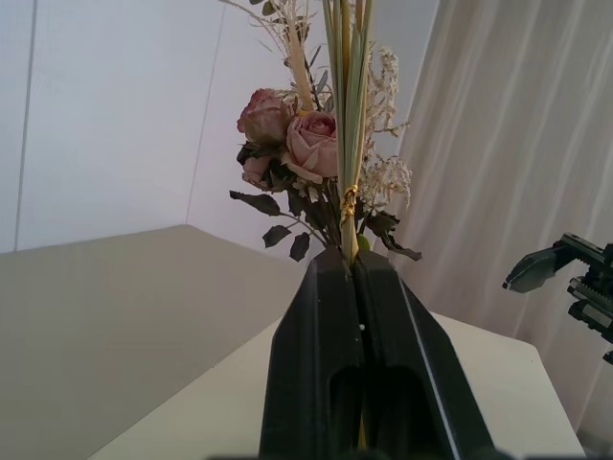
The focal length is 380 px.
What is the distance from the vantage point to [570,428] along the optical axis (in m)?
0.457

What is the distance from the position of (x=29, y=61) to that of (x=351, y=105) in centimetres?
61.1

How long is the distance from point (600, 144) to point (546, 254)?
119.3 cm

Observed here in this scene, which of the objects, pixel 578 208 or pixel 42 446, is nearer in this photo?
pixel 42 446

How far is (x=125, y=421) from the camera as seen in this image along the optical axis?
12.73 inches

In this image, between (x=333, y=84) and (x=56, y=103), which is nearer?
(x=333, y=84)

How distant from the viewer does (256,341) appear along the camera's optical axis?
49.4cm

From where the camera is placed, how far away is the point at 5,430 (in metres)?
0.289

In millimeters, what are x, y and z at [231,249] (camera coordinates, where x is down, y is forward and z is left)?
(41, 887, 178)

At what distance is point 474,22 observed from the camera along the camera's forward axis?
1237mm

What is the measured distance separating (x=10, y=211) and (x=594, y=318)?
2.343ft

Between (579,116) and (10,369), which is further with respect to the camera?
(579,116)

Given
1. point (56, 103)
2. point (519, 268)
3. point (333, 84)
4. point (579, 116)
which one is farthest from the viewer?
point (579, 116)

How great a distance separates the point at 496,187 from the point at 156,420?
1.261 m

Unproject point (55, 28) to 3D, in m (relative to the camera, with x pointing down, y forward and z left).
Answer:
(-0.294, 0.533, 0.363)

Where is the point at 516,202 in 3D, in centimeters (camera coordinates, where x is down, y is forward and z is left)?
(-10.0, 125.6, -70.3)

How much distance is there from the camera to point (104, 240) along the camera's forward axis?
2.468 ft

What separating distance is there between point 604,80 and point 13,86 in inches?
58.66

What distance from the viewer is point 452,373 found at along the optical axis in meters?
0.063

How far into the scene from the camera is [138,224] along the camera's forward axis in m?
0.804

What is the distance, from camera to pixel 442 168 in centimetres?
132.0

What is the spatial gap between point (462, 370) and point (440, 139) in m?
1.367

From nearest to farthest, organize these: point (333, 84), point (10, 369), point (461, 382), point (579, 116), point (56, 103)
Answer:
point (461, 382) → point (333, 84) → point (10, 369) → point (56, 103) → point (579, 116)
